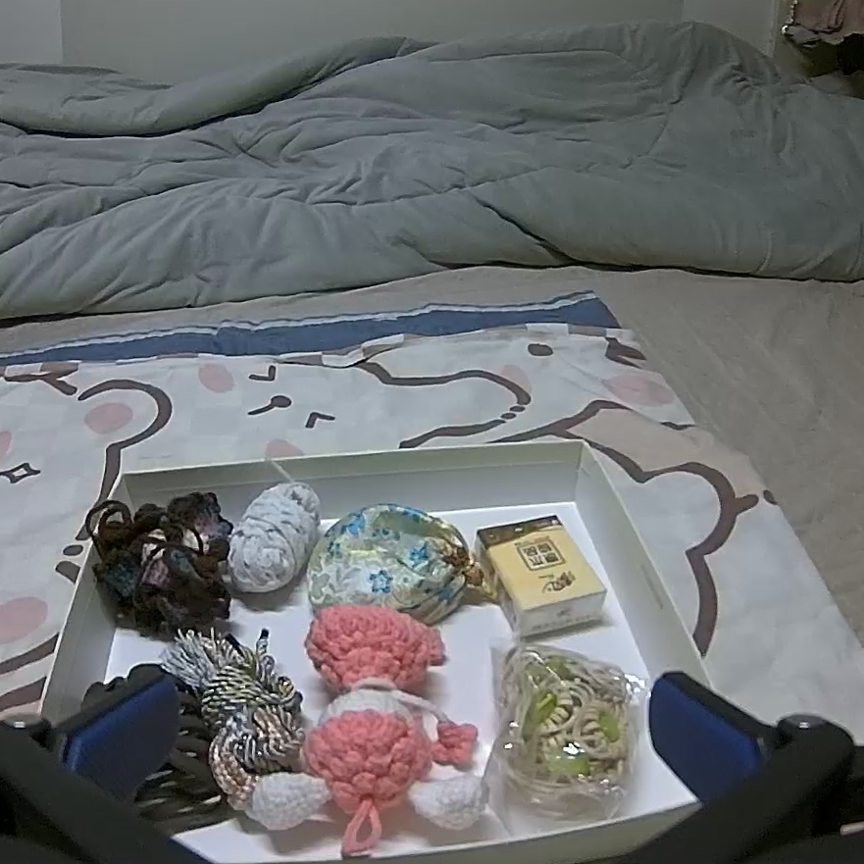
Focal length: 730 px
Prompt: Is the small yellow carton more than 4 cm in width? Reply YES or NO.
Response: YES

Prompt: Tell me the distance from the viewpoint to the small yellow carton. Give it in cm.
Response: about 40.5 cm

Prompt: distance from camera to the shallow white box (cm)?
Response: about 49.3 cm

